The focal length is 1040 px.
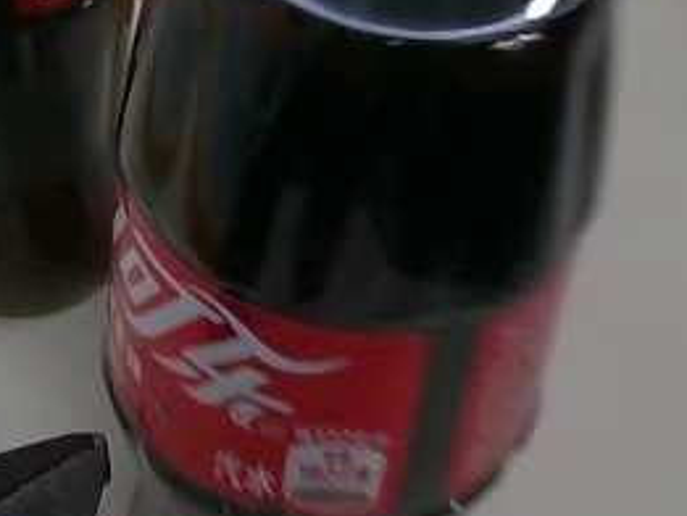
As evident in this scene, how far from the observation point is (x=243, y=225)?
0.320ft

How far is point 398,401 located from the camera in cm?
10.8

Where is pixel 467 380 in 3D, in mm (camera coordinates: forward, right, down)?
(111, 13, 13)

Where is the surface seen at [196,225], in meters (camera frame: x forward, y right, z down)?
(0.100, -0.014, -0.003)

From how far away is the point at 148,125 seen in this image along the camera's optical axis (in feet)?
0.34

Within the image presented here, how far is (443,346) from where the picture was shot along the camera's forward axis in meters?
0.10

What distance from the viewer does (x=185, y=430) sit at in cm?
11.5

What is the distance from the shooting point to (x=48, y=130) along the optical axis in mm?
191

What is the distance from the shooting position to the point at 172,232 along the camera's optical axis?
0.335 feet

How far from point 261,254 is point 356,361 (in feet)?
0.05

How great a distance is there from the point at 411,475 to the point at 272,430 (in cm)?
1.8

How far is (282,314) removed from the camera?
10.0 centimetres

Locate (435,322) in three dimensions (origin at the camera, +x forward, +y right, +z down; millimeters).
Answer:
(103, 9, 7)

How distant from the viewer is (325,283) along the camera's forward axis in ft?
0.32

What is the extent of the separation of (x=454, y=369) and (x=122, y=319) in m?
0.04
